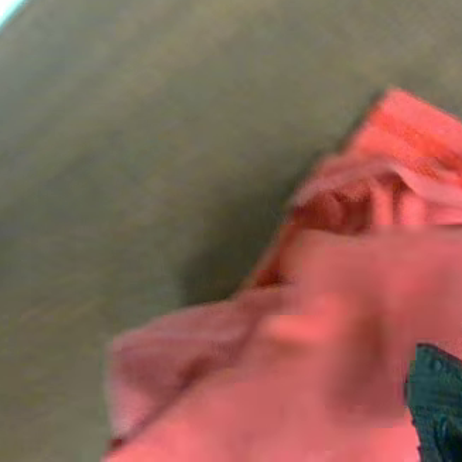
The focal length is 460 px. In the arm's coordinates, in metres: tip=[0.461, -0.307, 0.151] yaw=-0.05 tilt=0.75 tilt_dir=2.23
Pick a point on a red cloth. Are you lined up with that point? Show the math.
Red cloth: pixel (425, 252)
Going straight down, the gripper lands at: (336, 307)
Offset right in the image ≈ 0.036 m
Offset up in the image ≈ 0.025 m
Image right, in the arm's axes = (cos(yaw), sin(yaw)) = (cos(-0.05), sin(-0.05)) = (0.999, -0.050)
Image up, in the arm's axes = (-sin(yaw), cos(yaw)) = (0.050, 0.999)
Move = offset right × image right + offset up × image up = 0.036 × (0.999, -0.050) + 0.025 × (0.050, 0.999) = (0.037, 0.023) m
Goal = tip + move = (0.461, -0.307) + (0.037, 0.023) = (0.498, -0.284) m
Length of the move = √(0.037² + 0.023²) = 0.044 m
Lined up (within 0.02 m)? 0.044 ≥ 0.02, so no
